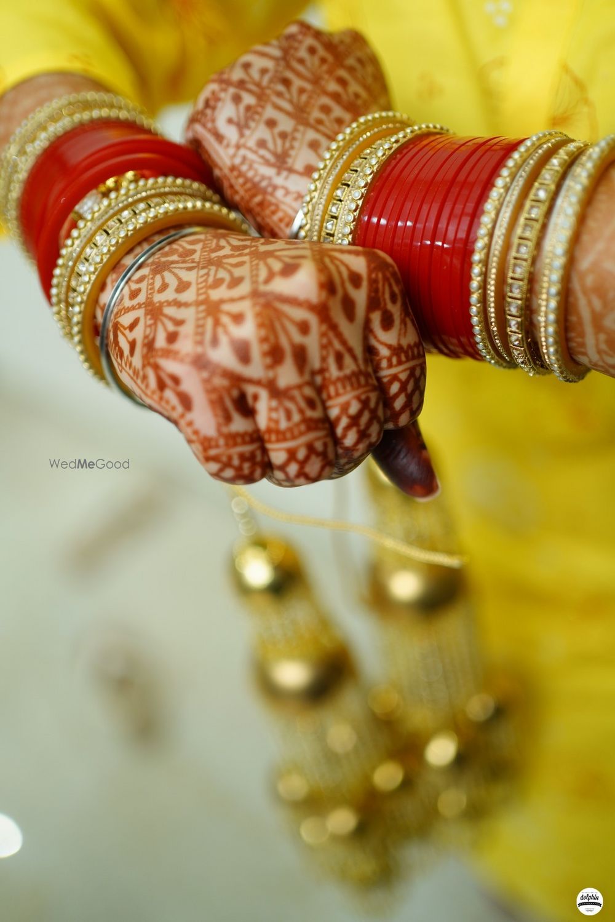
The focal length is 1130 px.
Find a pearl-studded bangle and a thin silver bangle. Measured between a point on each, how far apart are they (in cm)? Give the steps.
Pearl-studded bangle: pixel (495, 242), depth: about 29.9 cm
Thin silver bangle: pixel (115, 299), depth: about 32.8 cm
Difference in the image plane: about 10.6 cm
Depth difference = 32.8 - 29.9 = 2.9 cm
Total distance = sqrt(difference in the image plane^2 + depth difference^2) = sqrt(10.6^2 + 2.9^2) = 11.0 cm
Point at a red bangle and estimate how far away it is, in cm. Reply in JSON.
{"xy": [433, 228], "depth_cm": 31.2}
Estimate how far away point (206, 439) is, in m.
0.298
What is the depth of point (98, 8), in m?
0.432
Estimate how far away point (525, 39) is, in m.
0.388
